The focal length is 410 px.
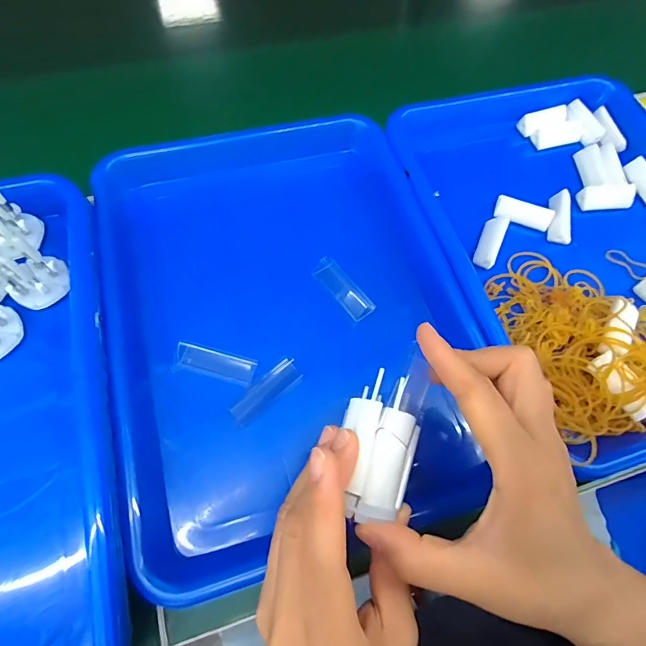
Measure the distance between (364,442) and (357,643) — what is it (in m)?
0.08

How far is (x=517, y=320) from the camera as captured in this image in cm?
31.1

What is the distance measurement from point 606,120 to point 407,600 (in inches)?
17.03

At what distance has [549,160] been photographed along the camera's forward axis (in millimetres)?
393

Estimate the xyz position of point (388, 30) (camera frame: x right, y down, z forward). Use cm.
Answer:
(18.0, -80.9, 114.6)

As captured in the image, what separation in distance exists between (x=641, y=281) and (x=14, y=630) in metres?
0.47

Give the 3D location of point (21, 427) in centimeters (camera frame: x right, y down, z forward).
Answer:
(-18.6, 6.5, 25.6)

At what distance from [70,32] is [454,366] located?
1.86 meters

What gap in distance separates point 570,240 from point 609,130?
12.9 centimetres

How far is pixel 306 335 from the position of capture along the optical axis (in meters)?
0.32

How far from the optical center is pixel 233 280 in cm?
34.1

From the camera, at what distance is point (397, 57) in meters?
1.19

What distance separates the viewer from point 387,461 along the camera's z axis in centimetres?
19.9

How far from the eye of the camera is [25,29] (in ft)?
4.42

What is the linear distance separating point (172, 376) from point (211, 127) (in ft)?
4.97

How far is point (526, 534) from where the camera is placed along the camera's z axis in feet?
0.57

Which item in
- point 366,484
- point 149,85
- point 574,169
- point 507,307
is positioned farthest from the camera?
point 149,85

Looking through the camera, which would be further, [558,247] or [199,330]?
[558,247]

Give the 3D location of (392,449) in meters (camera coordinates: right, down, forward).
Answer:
(0.034, 0.061, 0.200)

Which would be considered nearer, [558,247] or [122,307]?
[122,307]

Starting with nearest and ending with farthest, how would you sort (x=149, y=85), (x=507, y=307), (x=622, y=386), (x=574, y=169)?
(x=622, y=386), (x=507, y=307), (x=574, y=169), (x=149, y=85)

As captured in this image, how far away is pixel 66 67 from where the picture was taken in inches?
59.19

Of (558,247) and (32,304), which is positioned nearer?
(32,304)
